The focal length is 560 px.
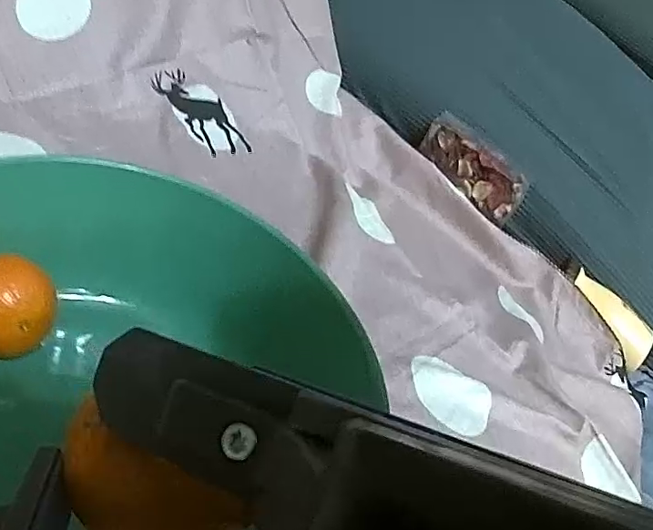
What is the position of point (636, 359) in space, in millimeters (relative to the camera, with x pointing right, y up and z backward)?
(357, -90, -556)

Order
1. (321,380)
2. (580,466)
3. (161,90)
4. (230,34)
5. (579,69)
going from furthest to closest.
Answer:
1. (579,69)
2. (230,34)
3. (161,90)
4. (580,466)
5. (321,380)

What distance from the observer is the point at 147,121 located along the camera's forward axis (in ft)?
1.41

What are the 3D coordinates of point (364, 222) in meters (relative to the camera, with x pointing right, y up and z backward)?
(0.033, 0.036, -0.477)

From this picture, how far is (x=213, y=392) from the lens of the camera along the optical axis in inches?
3.21

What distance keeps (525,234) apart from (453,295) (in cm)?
19.5

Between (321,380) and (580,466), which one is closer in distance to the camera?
(321,380)

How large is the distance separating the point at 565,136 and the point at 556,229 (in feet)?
0.38

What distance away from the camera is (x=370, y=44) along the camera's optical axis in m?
0.63

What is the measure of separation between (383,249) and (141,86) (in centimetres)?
24.6

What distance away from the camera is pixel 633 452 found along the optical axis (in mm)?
453

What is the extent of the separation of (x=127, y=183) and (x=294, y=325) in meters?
0.10

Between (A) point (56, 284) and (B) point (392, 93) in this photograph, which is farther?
(B) point (392, 93)

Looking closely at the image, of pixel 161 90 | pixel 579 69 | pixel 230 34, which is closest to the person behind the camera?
pixel 161 90

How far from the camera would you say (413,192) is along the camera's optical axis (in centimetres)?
59.6

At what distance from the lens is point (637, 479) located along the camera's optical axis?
0.42m

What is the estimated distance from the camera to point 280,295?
24.9cm

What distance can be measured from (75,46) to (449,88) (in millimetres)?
405

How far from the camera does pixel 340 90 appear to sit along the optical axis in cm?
62.3

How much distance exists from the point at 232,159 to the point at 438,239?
22.2 cm

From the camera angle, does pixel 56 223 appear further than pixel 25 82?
No

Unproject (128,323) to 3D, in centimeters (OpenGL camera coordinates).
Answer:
(-9.6, -2.8, -25.9)

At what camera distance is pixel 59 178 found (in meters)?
0.22
